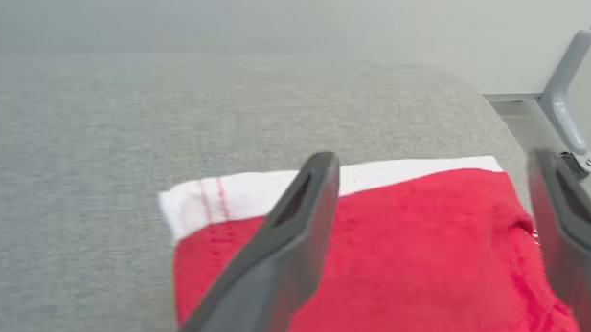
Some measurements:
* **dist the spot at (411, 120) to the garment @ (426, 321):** 17.5cm
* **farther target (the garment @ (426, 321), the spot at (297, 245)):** the garment @ (426, 321)
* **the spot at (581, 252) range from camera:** 7.3cm
